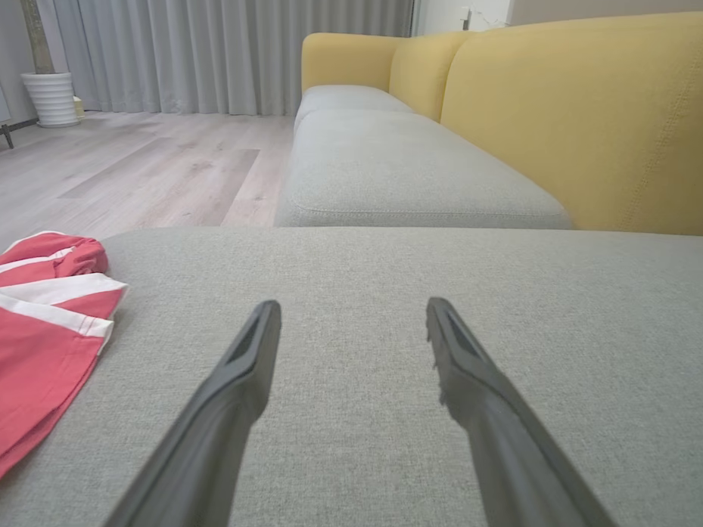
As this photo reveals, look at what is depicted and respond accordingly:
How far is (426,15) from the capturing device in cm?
284.6

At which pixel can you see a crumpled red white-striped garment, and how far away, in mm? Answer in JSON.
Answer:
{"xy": [3, 352], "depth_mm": 232}

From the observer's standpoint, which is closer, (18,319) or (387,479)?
(387,479)

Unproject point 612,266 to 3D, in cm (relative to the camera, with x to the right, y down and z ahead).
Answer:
(28.5, 0.3, 39.8)

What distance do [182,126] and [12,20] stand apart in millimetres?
1314

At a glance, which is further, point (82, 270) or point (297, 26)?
point (297, 26)

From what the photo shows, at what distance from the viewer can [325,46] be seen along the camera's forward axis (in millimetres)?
2614

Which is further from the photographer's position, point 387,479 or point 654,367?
point 654,367

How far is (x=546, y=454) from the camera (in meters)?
0.059

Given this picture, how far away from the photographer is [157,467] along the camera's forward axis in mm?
58

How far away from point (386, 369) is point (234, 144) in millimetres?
2550

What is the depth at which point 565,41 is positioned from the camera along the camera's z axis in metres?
0.835

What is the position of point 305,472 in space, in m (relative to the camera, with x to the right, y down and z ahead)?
(-0.025, 0.114, 0.195)

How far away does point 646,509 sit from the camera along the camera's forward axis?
0.602ft

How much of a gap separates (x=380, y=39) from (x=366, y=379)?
290.7 centimetres

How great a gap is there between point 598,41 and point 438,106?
95.2 centimetres

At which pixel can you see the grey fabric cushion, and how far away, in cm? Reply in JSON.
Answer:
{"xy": [548, 330], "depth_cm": 29.5}

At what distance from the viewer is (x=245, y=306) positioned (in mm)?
313

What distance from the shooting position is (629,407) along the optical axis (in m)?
0.234
